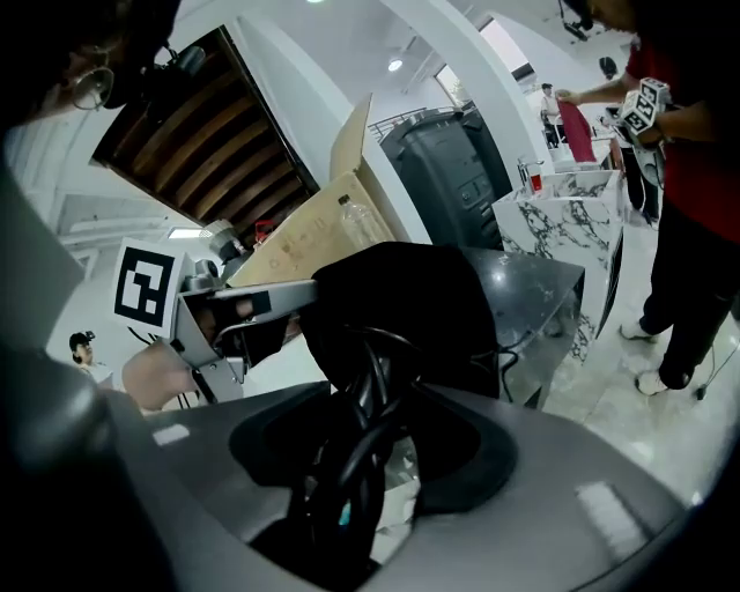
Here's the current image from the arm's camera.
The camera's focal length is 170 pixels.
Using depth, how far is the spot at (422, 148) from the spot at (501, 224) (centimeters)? ~53.6 centimeters
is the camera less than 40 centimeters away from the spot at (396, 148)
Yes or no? no
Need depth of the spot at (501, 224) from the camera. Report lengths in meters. ~0.616 meters
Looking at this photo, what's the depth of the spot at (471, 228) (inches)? ~34.6 inches
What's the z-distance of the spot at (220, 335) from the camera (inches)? ~4.8 inches
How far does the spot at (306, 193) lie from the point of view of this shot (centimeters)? ~205.2 centimeters
